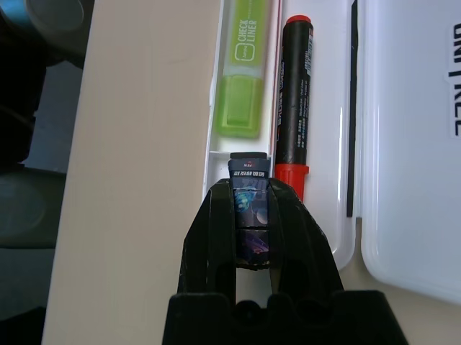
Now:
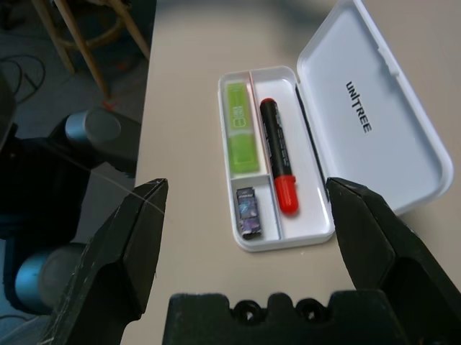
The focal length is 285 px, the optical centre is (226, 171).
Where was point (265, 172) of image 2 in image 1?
[265, 149]
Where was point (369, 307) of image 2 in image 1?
on the gripper
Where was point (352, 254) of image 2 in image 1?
on the gripper
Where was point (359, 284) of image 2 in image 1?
on the gripper
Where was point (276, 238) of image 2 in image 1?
hidden
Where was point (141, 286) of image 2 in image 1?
on the gripper
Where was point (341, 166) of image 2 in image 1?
[391, 170]
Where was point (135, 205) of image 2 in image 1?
on the gripper
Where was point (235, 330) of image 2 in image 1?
on the gripper
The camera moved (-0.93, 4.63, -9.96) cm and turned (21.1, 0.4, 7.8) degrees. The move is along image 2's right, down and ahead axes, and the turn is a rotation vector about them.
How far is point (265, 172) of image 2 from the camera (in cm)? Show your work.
In image 1: (265, 149)
Lens distortion: small
Corrected for the turn = (265, 149) rotated by (-21.1, -0.4, -7.8) degrees = (268, 251)
Shift in y = 251 − 172 = 79 px
Pixels from centre = 251 − 171 = 80 px
Depth = (focal length × move down − pixels from centre × move ahead) ÷ shift = (285 × 4.63 − 80 × (-9.96)) ÷ 79 = (1319.55 − (-796.8)) ÷ 79 = 2116.35 ÷ 79 = 26.8 cm
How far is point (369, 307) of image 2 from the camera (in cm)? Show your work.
In image 1: it moves with the camera, so can't triangulate
Depth ≈ 5.8 cm
